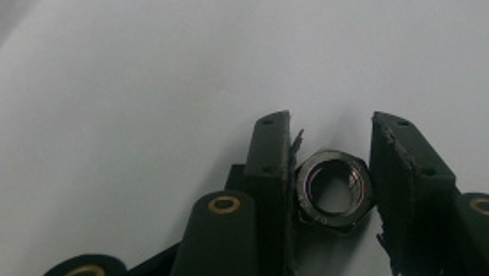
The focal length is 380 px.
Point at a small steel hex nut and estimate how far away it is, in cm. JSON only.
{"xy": [332, 161], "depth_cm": 9.2}
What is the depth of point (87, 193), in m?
0.103
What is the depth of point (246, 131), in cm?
11.6
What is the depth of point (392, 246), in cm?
7.9
